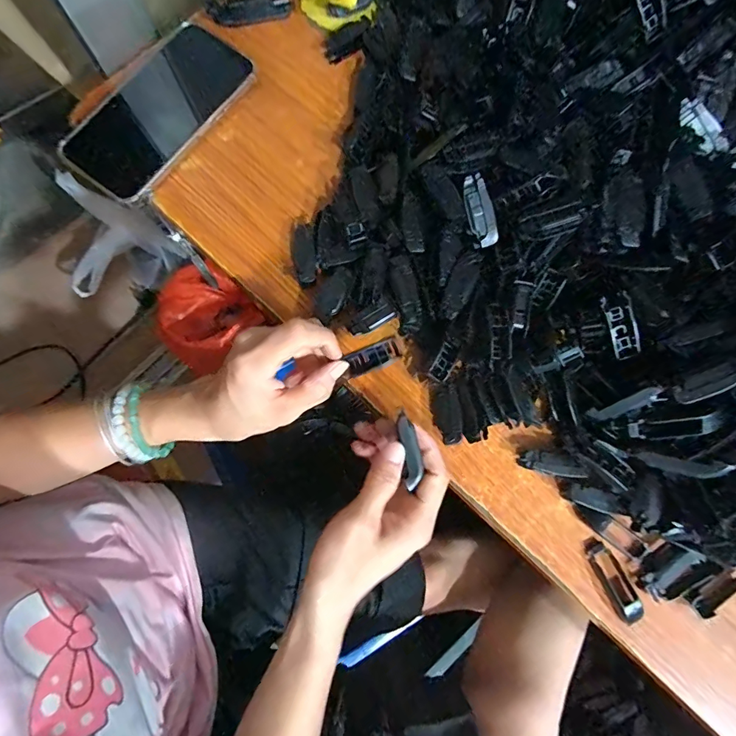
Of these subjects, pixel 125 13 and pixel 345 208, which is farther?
pixel 125 13

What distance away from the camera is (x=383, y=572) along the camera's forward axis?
26.1 centimetres

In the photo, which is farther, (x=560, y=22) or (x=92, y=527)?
(x=92, y=527)

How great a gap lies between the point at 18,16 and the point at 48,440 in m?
0.469

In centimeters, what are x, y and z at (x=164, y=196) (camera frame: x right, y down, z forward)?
(-17.1, -14.4, 35.2)

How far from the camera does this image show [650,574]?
0.303 meters

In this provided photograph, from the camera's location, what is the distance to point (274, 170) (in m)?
0.357

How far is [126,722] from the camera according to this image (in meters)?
0.236

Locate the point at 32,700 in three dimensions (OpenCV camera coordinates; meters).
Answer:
(-0.170, 0.169, 0.213)

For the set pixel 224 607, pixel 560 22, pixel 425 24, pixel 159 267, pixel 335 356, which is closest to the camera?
pixel 335 356

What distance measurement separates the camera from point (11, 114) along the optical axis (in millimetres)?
924

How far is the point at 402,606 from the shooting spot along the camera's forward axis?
43.6 centimetres

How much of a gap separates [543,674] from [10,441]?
0.477 metres

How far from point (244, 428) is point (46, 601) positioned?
0.146m

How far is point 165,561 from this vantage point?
36.9cm

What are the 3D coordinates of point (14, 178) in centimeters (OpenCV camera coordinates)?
(-84.8, -45.4, 100.4)

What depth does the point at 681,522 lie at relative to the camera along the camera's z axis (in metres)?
0.282

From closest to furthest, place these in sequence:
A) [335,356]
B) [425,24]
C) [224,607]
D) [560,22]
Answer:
[335,356] < [560,22] < [425,24] < [224,607]

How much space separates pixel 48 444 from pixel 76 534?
96mm

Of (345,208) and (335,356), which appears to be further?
(345,208)

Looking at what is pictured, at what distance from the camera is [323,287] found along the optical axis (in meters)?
0.332

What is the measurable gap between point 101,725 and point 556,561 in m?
0.295

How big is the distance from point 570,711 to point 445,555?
377mm
